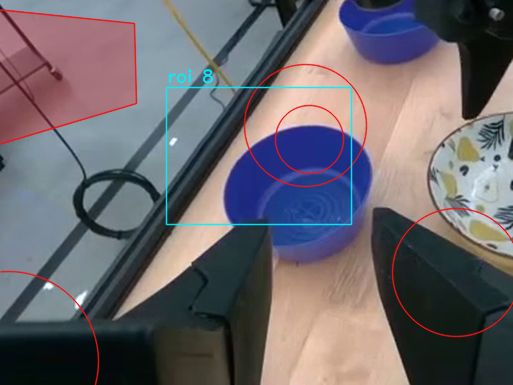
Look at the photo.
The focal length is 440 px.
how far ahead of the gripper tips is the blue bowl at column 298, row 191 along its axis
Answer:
The blue bowl at column 298, row 191 is 26.1 centimeters ahead.
